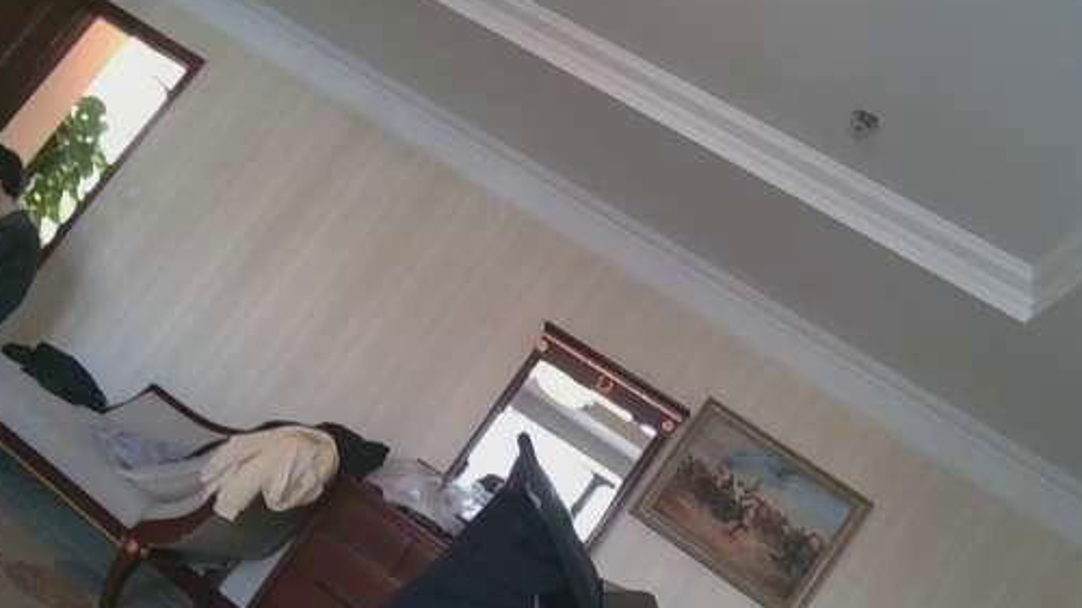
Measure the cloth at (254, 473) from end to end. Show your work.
True size ≈ 48.7 cm
Edges: (205, 483), (338, 457)
Apparent size = √((338 - 205)² + (483 - 457)²) = 136 px
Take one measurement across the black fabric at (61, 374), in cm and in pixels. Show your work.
True size ≈ 48.9 cm
Edges: (15, 344), (107, 405)
Apparent size = √((107 - 15)² + (405 - 344)²) = 110 px
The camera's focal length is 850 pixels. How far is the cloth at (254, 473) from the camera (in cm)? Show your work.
Depth = focal length · true size / apparent size = 850 · 48.7 / 136 = 304.4 cm
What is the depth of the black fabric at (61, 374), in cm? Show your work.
Depth = focal length · true size / apparent size = 850 · 48.9 / 110 = 377.9 cm
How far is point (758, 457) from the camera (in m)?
3.623
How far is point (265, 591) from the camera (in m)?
3.267
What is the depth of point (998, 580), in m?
3.410
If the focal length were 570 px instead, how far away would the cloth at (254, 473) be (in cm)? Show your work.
Depth = focal length · true size / apparent size = 570 · 48.7 / 136 = 204.1 cm
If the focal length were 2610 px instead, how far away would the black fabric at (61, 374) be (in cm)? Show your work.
Depth = focal length · true size / apparent size = 2610 · 48.9 / 110 = 1160.3 cm
